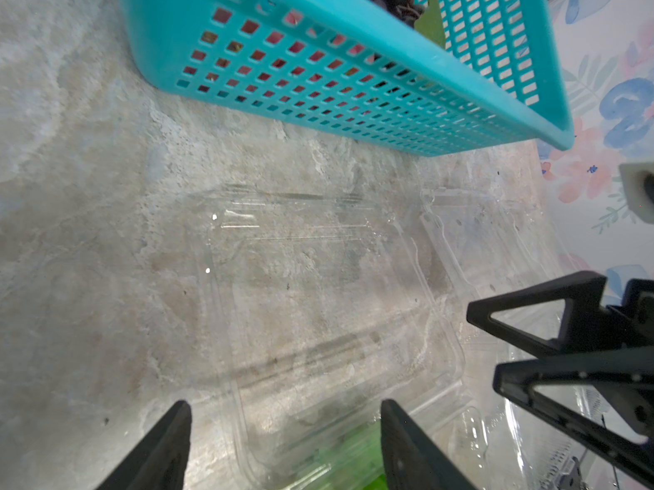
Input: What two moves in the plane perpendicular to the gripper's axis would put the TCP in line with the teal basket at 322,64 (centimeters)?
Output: right 1.6, up 10.2
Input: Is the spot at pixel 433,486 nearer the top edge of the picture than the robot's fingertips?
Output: no
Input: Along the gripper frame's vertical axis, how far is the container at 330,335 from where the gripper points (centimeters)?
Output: down 4.9
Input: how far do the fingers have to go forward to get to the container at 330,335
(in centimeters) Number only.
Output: 8.9
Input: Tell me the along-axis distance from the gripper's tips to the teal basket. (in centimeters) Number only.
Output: 8.4
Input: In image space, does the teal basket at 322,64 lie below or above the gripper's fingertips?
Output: above
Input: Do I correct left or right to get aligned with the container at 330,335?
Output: right
